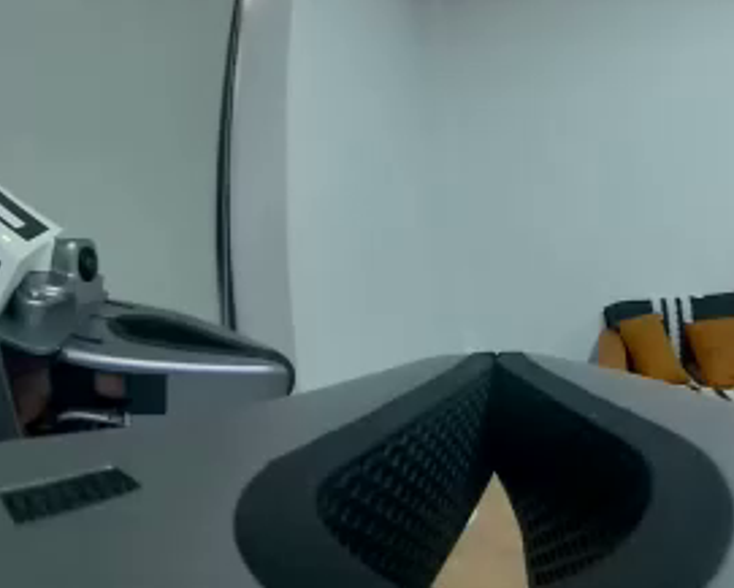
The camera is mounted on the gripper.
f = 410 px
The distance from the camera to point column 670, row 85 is 129 centimeters.
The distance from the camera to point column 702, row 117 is 125 centimeters.
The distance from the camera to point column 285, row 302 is 120 centimeters.
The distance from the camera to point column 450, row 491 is 9 centimeters.
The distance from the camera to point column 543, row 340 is 185 centimeters.
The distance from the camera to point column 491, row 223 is 185 centimeters.
